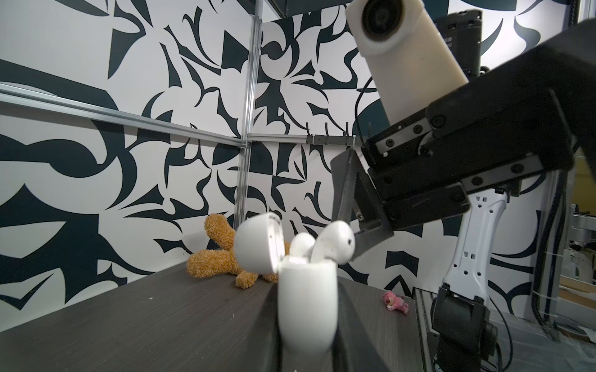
Measured from the camera, the point at <265, 64> is 93.4 centimeters away.
The distance between the lens and the point at <504, 291> is 59.6 centimeters.
The case at <306, 299> sits 6.6 centimeters from the camera.
Of the point at <280, 197> and the point at <138, 359>, the shallower in depth is the point at <138, 359>.
